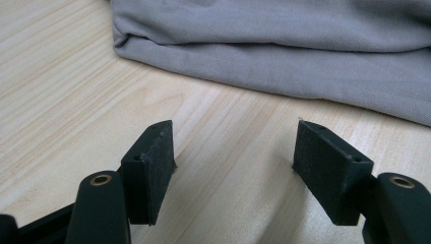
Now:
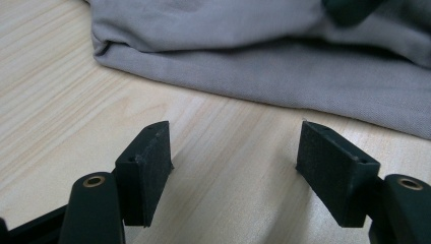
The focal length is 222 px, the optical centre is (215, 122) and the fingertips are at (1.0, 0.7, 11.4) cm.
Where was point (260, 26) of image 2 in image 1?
[280, 23]
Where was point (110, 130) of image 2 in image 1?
[130, 118]
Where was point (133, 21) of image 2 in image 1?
[154, 14]
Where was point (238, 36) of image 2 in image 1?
[258, 29]
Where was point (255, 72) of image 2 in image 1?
[270, 65]
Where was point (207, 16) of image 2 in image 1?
[224, 11]
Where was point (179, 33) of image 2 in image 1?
[201, 24]
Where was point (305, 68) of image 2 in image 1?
[318, 62]
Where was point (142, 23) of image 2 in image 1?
[164, 15]
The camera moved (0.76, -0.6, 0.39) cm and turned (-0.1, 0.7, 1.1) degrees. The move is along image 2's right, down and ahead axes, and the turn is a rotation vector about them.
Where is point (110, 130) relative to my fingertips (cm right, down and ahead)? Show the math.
In image 1: (130, 118)
Lens distortion: small
Corrected for the turn = (130, 118) rotated by (0.1, -0.7, -1.1) degrees = (127, 119)
Parallax in x = 127 − 110 = 17 px
Pixels from centre = 127 − 215 = -88 px
Depth = (focal length × move right − pixels from centre × move ahead) / parallax = (222 × 0.76 − (-88) × 0.39) / 17 = (168.72 − (-34.32)) / 17 = 203.04 / 17 = 11.9 cm
Right of the camera = (x − centre x) × depth / focal length = (110 − 215) × 11.9 / 222 = -5.6 cm
Down from the camera = (y − centre y) × depth / focal length = (130 − 122) × 11.9 / 222 = 0.4 cm
From the fingertips = (right, down, depth) − fingertips = (-5.6, 0.4, 11.9) − (1.0, 0.7, 11.4) = (-6.6, -0.3, 0.5) cm
Would closing now pinch that exact spot? no
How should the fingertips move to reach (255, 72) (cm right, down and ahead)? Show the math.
In image 1: (270, 65)
Lens distortion: small
Corrected for the turn = (270, 65) rotated by (0.1, -0.7, -1.1) degrees = (266, 64)
Parallax in x = 266 − 255 = 11 px
Pixels from centre = 266 − 215 = 51 px
Depth = (focal length × move right − pixels from centre × move ahead) / parallax = (222 × 0.76 − 51 × 0.39) / 11 = (168.72 − 19.89) / 11 = 148.83 / 11 = 13.5 cm
Right of the camera = (x − centre x) × depth / focal length = (255 − 215) × 13.5 / 222 = 2.4 cm
Down from the camera = (y − centre y) × depth / focal length = (72 − 122) × 13.5 / 222 = -3.0 cm
From the fingertips = (right, down, depth) − fingertips = (2.4, -3.0, 13.5) − (1.0, 0.7, 11.4) = (1.4, -3.7, 2.1) cm
Would closing now pinch that exact spot? no
